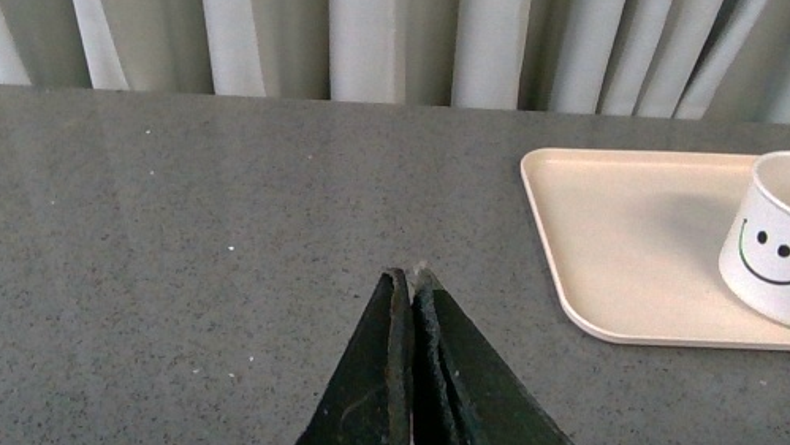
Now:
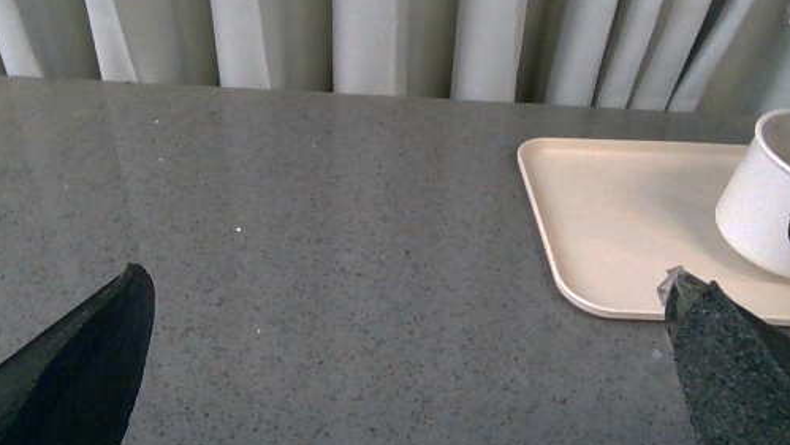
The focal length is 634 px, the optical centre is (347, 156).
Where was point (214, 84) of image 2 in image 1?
[208, 92]
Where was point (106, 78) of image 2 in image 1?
[97, 86]
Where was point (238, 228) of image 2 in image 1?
[230, 247]
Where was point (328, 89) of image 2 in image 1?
[325, 96]
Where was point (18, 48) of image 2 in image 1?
[6, 55]
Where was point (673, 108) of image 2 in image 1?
[680, 115]
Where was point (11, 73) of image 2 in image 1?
[0, 81]
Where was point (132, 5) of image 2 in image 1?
[122, 11]
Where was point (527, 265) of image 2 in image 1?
[532, 285]
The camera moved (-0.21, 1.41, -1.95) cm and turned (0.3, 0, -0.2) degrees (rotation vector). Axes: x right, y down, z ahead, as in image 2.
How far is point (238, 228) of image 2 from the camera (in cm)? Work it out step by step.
Same point in image 1: (230, 247)
Lens distortion: small
With the camera's turn undone = (230, 247) rotated by (-0.3, 0, 0.2) degrees = (230, 250)
Disparity in y = 250 − 228 = 22 px
Pixels from centre = 250 − 156 = 94 px
Depth = (focal length × move down − pixels from centre × move ahead) / disparity = (634 × 1.41 − 94 × (-1.95)) / 22 = (893.94 − (-183.3)) / 22 = 1077.24 / 22 = 49.0 cm
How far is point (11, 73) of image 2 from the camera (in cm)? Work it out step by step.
Same point in image 1: (0, 81)
Lens distortion: small
With the camera's turn undone = (0, 81) rotated by (-0.3, 0, 0.2) degrees = (0, 83)
Disparity in x = 0 − 11 = -11 px
Pixels from centre = 0 − 347 = -347 px
Depth = (focal length × move right − pixels from centre × move ahead) / disparity = (634 × (-0.21) − (-347) × (-1.95)) / (-11) = (-133.14 − 676.65) / (-11) = -809.79 / (-11) = 73.6 cm
